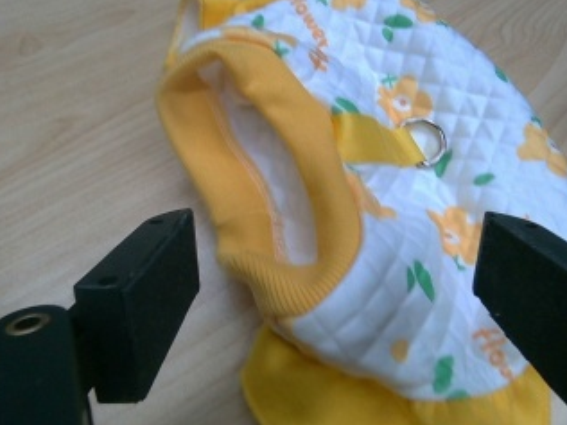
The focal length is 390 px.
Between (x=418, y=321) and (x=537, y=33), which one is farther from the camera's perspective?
(x=537, y=33)

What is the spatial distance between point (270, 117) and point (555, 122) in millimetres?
171

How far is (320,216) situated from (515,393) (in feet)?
0.281

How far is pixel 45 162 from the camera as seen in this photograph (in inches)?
6.92

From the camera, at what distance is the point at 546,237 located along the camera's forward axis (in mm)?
79

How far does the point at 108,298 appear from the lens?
2.57 inches

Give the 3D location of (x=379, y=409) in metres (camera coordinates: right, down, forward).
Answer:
(0.031, 0.063, 0.123)

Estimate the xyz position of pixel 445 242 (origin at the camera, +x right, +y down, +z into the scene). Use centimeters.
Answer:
(6.4, 1.2, 15.1)

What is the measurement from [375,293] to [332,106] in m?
0.075

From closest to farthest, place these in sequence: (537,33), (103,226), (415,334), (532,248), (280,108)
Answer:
1. (532,248)
2. (415,334)
3. (280,108)
4. (103,226)
5. (537,33)

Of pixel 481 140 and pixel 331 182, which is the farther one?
pixel 481 140

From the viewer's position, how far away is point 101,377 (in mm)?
68

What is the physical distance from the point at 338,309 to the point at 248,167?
0.067 m

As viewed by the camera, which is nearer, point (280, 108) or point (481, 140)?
point (280, 108)

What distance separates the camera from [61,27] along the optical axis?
21.6cm

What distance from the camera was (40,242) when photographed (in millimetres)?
158

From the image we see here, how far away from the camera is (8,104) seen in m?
0.189

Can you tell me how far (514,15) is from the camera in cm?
25.1

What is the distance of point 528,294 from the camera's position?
7.6 cm

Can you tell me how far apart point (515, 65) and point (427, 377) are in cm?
20.3

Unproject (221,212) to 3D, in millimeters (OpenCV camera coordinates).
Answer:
(-22, 0, 141)

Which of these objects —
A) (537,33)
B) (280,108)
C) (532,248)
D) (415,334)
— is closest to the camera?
(532,248)
